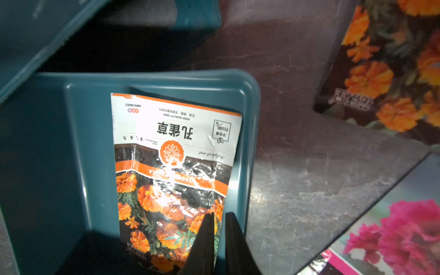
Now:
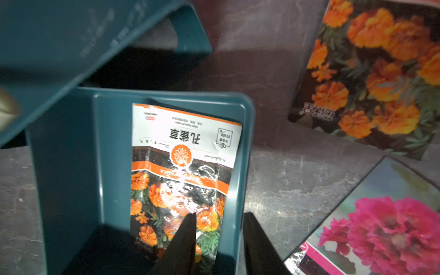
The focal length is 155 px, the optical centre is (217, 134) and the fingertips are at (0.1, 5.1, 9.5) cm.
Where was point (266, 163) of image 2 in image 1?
[285, 162]
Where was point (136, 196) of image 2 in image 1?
[124, 199]
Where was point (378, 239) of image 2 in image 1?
[414, 247]
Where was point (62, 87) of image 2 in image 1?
[20, 69]
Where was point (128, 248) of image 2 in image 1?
[120, 254]
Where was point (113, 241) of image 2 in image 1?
[103, 248]
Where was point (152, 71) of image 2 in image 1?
[145, 52]
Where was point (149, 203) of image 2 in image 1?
[138, 206]
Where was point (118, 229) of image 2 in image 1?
[107, 235]
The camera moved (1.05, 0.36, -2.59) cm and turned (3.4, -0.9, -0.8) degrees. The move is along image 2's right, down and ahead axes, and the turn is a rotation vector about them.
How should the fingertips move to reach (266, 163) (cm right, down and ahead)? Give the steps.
Match in image 1: (285, 162)
Lens distortion: small
With the camera's turn undone = (285, 162) rotated by (-3.4, 0.9, 0.8) degrees = (288, 173)
Shift in x = 288 - 266 = 22 px
Pixels from centre = 288 - 217 = 71 px
Depth = (focal length * move right - pixels from centre * move ahead) / shift = (155 * 1.05 - 71 * (-2.59)) / 22 = (162.75 - (-183.89)) / 22 = 346.64 / 22 = 15.8 cm
Right of the camera: about 5.1 cm
Down from the camera: about 2.8 cm
From the fingertips = (right, down, depth) - fingertips = (5.1, 2.8, 15.8) - (0.1, 5.1, 9.5) = (5.0, -2.3, 6.3) cm
Between the fingers? no
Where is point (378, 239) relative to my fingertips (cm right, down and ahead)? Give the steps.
Match in image 1: (414, 247)
Lens distortion: small
With the camera's turn undone = (414, 247) rotated by (-3.4, 0.9, 0.8) degrees = (429, 267)
Shift in x = 429 - 378 = 51 px
Pixels from centre = 429 - 217 = 212 px
Depth = (focal length * move right - pixels from centre * move ahead) / shift = (155 * 1.05 - 212 * (-2.59)) / 51 = (162.75 - (-549.08)) / 51 = 711.83 / 51 = 14.0 cm
Right of the camera: about 14.6 cm
Down from the camera: about 8.9 cm
From the fingertips = (right, down, depth) - fingertips = (14.6, 8.9, 14.0) - (0.1, 5.1, 9.5) = (14.5, 3.8, 4.5) cm
Between the fingers? no
